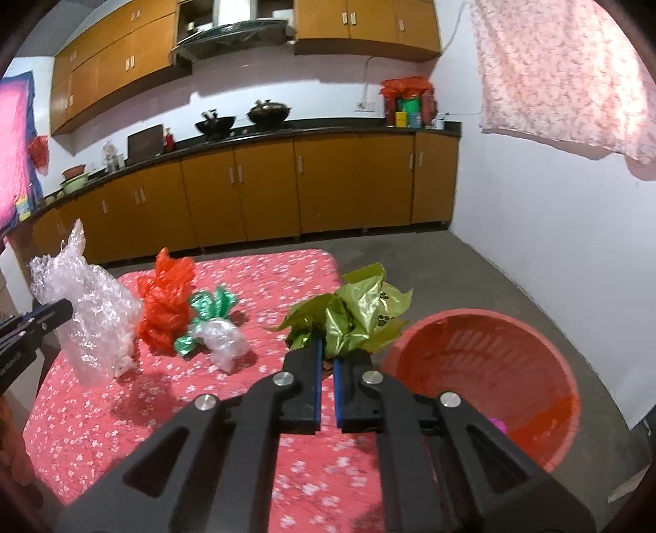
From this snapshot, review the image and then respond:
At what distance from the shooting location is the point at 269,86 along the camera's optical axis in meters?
1.615

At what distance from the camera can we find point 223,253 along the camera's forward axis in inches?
66.30

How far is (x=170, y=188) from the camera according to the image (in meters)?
1.410

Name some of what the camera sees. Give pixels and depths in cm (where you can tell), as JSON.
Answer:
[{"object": "red basket", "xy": [492, 369], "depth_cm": 33.3}, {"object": "clear plastic scrap", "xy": [221, 338]}, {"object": "flowered cloth", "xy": [565, 78]}, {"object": "orange plastic bag", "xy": [165, 303], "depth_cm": 28.8}, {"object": "crumpled green wrapper", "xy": [352, 315], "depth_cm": 10.1}, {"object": "green foil wrapper", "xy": [213, 308], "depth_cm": 32.1}]

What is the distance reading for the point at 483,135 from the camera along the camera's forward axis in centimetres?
120.3

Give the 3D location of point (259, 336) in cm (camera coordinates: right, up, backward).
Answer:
(-8.9, -9.3, -32.0)

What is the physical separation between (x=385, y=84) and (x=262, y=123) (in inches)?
42.07

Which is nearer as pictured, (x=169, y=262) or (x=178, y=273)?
(x=178, y=273)

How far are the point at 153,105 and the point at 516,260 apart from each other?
2977mm

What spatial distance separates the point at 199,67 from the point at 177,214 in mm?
1313

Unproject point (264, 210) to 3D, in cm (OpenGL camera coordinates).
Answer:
(-41.1, 37.3, -159.9)

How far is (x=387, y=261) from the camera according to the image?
4.849 ft

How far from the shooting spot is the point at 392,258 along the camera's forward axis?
4.941 feet

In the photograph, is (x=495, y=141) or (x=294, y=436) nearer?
(x=294, y=436)

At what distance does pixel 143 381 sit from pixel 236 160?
57.50 inches

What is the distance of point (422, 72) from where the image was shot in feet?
5.306

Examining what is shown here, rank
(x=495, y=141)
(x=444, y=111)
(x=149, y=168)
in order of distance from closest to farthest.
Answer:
1. (x=495, y=141)
2. (x=149, y=168)
3. (x=444, y=111)

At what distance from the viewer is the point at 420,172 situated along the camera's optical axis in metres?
1.572
